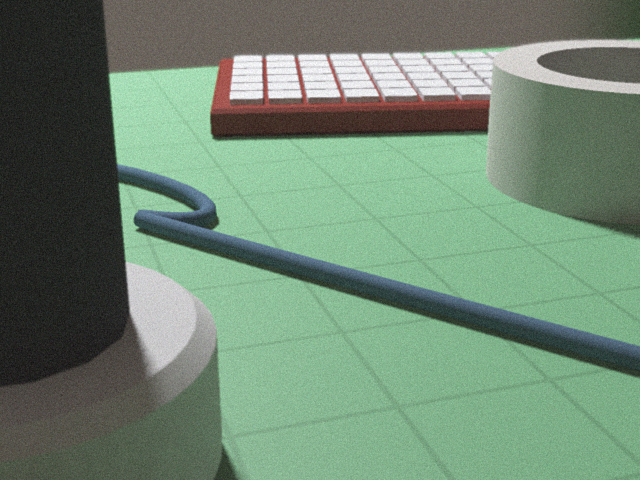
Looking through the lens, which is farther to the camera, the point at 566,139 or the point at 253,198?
the point at 253,198

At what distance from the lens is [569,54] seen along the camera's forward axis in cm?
41.0

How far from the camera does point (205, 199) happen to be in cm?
35.4

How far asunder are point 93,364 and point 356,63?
38.9 cm

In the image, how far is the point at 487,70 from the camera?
521 millimetres

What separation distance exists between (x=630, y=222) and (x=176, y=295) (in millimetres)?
201

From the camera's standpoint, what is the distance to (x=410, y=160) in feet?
1.382

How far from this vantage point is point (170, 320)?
0.195 m

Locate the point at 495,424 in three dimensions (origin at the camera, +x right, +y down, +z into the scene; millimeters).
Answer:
(41, 43, 222)

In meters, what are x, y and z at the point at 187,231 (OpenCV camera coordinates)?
(-0.046, -0.003, 0.327)

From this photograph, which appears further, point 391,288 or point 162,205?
point 162,205

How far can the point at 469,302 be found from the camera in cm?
26.9

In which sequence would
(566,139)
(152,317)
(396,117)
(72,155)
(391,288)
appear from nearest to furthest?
(72,155) → (152,317) → (391,288) → (566,139) → (396,117)

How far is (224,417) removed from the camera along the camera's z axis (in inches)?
8.87

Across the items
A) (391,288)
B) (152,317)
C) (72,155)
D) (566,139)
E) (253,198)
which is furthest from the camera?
(253,198)

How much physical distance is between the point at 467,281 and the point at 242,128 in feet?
0.627

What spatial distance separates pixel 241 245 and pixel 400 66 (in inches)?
10.18

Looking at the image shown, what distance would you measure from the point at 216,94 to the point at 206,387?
1.033 feet

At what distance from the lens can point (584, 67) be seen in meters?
0.415

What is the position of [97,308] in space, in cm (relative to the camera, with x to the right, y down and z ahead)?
(-4.2, 1.3, 17.9)

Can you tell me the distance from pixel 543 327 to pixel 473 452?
57mm

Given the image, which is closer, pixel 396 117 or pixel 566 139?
pixel 566 139

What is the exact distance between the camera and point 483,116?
462 millimetres
